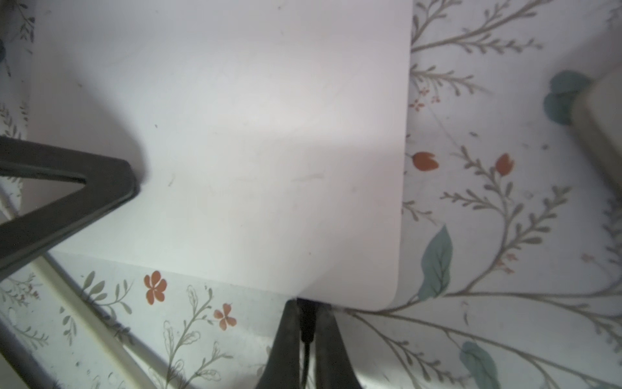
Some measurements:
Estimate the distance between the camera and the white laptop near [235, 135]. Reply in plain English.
The picture puts the white laptop near [235, 135] at a depth of 9.0cm.
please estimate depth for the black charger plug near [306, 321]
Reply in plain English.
The z-distance from the camera to the black charger plug near [306, 321] is 9.5cm.
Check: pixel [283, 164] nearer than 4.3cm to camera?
no
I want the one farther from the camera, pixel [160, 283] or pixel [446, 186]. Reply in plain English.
Of pixel [160, 283] and pixel [446, 186], the one farther from the camera is pixel [160, 283].
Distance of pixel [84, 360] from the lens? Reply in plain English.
The distance between the camera and pixel [84, 360] comes out to 13.2cm.
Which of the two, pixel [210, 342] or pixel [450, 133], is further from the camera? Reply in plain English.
Comparing pixel [450, 133] and pixel [210, 342], the more distant object is pixel [210, 342].
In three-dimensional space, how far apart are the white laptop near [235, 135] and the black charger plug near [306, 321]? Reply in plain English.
The direct distance between the white laptop near [235, 135] and the black charger plug near [306, 321] works out to 8.1cm.
